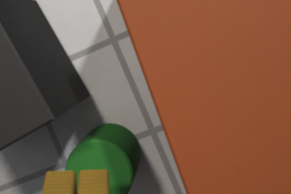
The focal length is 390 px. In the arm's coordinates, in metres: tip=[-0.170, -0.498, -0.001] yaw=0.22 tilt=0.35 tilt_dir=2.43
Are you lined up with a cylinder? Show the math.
Cylinder: pixel (110, 155)
Spot straight below the gripper: (88, 171)
Error right in the image ≈ 0.009 m
Error up in the image ≈ 0.006 m
Image right, in the arm's axes = (cos(yaw), sin(yaw)) = (cos(0.22), sin(0.22)) = (0.976, 0.218)
Image up, in the arm's axes = (-sin(yaw), cos(yaw)) = (-0.218, 0.976)
Move = error right · image right + error up · image up = 0.009 · (0.976, 0.218) + 0.006 · (-0.218, 0.976) = (0.007, 0.008) m
Goal = tip + move = (-0.170, -0.498) + (0.007, 0.008) = (-0.163, -0.490) m
Distance to move = √(0.007² + 0.008²) = 0.011 m
Lined up (within 0.02 m)? 0.011 < 0.02, so yes
